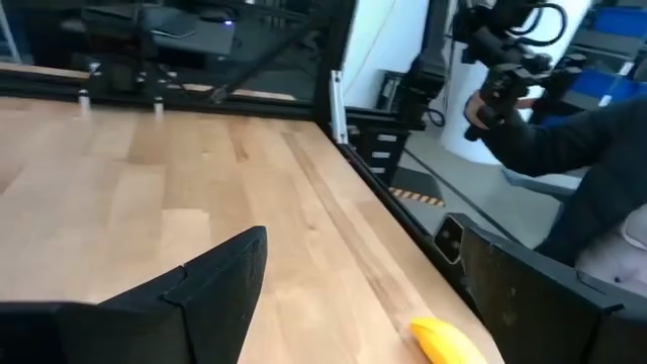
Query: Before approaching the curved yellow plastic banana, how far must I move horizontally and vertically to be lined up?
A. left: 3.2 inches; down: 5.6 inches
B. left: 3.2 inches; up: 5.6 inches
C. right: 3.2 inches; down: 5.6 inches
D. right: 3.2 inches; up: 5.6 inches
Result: C
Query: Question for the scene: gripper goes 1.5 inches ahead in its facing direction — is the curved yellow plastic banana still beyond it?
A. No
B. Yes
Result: B
